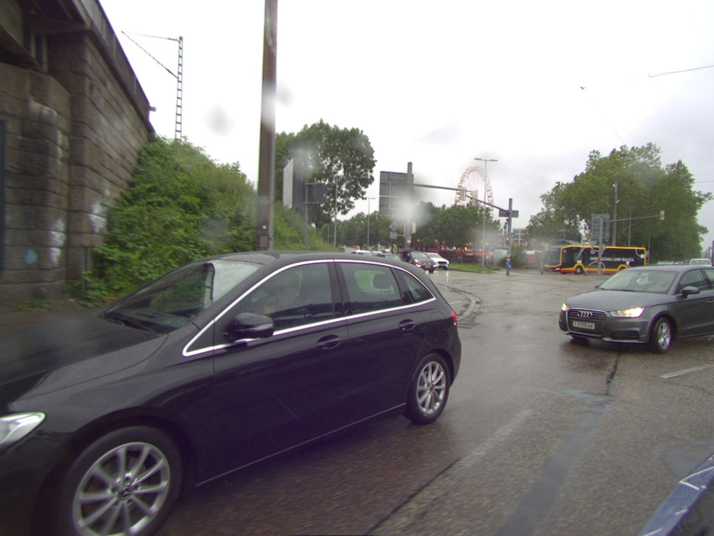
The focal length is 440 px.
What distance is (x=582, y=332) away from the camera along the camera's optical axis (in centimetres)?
804

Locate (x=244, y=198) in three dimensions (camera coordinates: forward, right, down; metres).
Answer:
(15.72, -4.05, -2.41)

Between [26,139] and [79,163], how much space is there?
1445mm

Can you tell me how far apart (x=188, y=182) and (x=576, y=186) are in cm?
5825

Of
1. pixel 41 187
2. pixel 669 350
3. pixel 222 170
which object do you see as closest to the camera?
pixel 669 350

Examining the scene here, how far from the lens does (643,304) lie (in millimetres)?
7423

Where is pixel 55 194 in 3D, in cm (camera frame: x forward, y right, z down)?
(908, -637, -149)

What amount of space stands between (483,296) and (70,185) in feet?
44.7

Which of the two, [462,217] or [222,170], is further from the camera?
[462,217]

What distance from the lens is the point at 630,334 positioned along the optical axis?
7431 mm

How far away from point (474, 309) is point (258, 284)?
11.3 metres

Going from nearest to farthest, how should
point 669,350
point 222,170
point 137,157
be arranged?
point 669,350
point 137,157
point 222,170

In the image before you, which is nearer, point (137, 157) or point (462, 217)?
point (137, 157)

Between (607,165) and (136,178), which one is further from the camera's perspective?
(607,165)

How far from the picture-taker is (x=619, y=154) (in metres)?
63.5

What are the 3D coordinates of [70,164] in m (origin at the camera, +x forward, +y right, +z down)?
(9.90, -6.60, -2.30)

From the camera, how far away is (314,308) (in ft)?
11.7

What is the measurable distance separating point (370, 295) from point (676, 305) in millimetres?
6092

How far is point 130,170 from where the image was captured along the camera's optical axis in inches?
583

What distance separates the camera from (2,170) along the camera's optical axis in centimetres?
811

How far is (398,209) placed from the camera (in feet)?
83.2

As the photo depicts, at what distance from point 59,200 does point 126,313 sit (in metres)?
7.40

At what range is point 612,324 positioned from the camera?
301 inches
